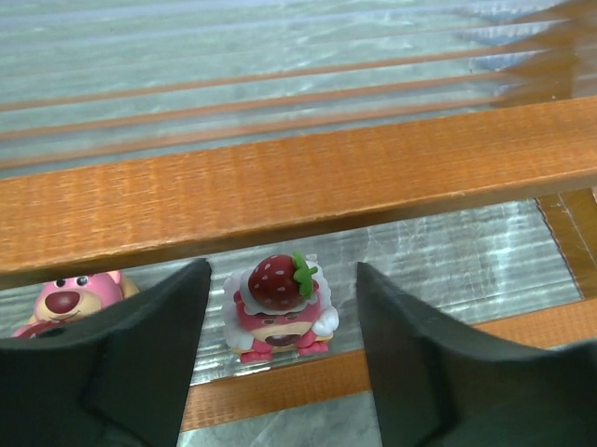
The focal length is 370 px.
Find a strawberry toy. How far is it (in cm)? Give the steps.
Pixel: (281, 283)
Edge pixels: (262, 305), (303, 258)
Span in the image = sqrt((303 - 262)^2 + (305 - 258)^2) = 62 px
True span ≈ 2.4 cm
Distance from the camera = focal length * true span / span in the image = 370 * 2.4 / 62 = 14.3 cm
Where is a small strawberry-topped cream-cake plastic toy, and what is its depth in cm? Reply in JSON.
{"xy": [278, 309], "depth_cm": 14.3}
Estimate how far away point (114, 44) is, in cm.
29.2
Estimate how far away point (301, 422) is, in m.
0.20
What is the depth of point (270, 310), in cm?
14.5
